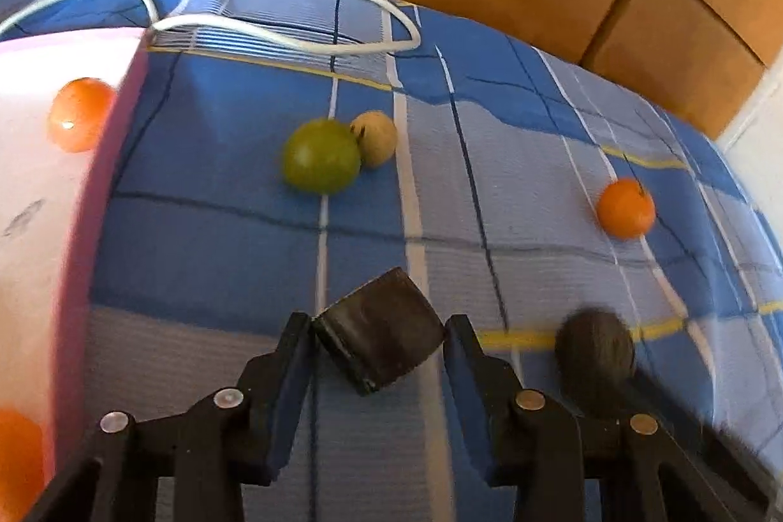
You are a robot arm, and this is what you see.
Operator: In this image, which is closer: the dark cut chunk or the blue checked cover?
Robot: the dark cut chunk
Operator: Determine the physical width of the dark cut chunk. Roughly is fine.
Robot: 3 centimeters
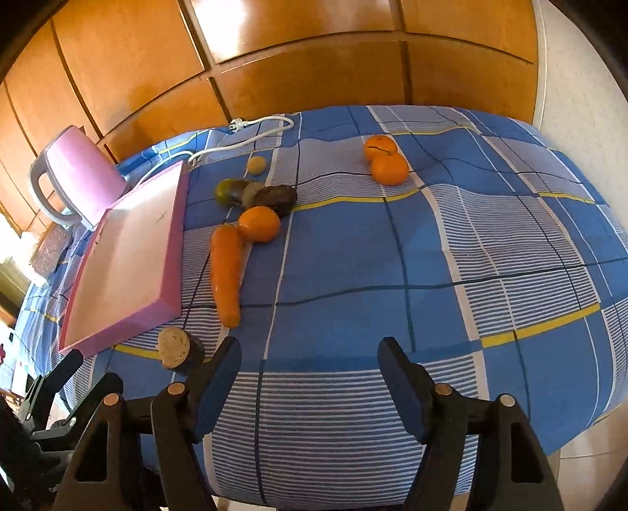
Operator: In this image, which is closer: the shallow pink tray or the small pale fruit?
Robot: the shallow pink tray
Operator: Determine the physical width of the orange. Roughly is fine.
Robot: 4 centimeters
